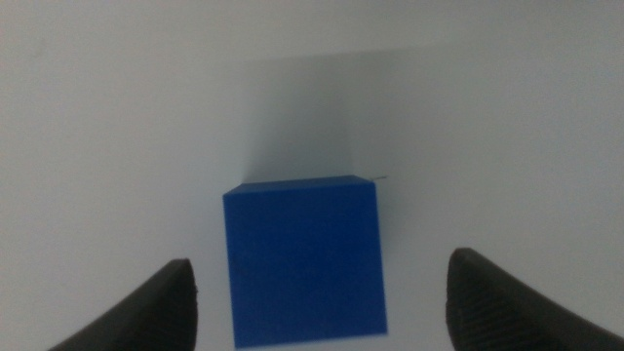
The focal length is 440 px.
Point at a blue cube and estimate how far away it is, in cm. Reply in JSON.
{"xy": [302, 225], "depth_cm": 13.6}
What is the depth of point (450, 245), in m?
0.190
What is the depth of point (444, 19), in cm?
18.8
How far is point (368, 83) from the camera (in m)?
0.186
